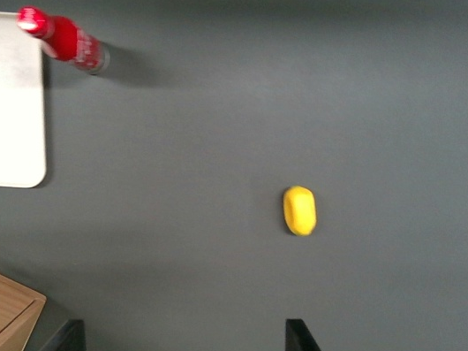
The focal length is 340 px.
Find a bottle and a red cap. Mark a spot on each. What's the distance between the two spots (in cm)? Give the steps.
Bottle: at (68, 44), depth ≈ 40.9 cm
Red cap: at (33, 20), depth ≈ 35.3 cm
Difference across the image ≈ 1.5 cm
Depth difference = 40.9 - 35.3 = 5.6 cm
Straight-line distance = sqrt(difference across the image^2 + depth difference^2) = sqrt(1.5^2 + 5.6^2) = 5.8 cm
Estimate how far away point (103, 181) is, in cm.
57.1
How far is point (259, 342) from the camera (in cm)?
63.7
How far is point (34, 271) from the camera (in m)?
0.607
